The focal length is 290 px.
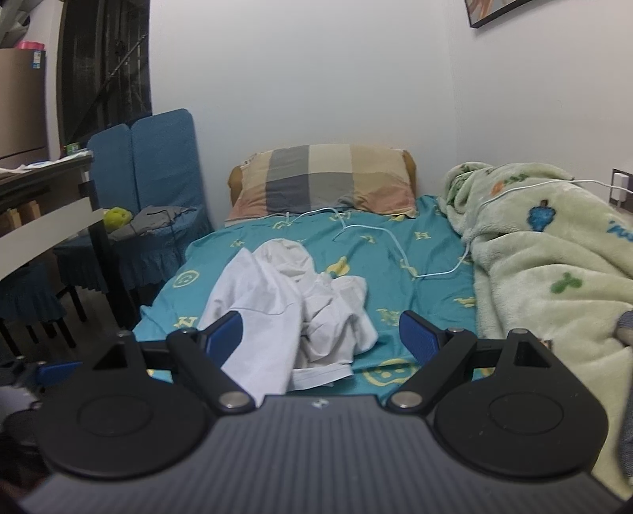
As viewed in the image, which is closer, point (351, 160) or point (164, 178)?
point (351, 160)

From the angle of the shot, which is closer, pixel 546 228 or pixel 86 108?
pixel 546 228

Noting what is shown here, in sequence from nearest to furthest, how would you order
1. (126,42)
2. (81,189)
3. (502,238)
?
(502,238)
(81,189)
(126,42)

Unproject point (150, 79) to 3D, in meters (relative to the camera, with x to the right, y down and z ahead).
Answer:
(-0.934, -0.911, 1.219)

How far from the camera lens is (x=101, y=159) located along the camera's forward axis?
4.047 ft

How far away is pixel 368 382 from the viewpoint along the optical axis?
34.9 centimetres

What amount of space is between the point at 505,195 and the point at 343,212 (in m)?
0.611

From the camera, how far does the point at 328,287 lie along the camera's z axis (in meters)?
0.495

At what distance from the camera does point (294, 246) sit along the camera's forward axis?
0.743m

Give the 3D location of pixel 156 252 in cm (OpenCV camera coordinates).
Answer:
(-67.8, 2.8, 107.2)

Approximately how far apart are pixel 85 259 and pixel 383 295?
4.112 ft

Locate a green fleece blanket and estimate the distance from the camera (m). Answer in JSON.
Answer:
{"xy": [554, 276], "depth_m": 0.275}

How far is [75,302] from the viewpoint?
3.690 feet

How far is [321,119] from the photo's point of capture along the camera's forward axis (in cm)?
130.9

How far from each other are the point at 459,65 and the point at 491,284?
4.105 feet

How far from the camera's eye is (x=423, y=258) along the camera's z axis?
27.41 inches

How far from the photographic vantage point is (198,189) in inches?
55.30

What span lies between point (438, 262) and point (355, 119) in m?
0.916
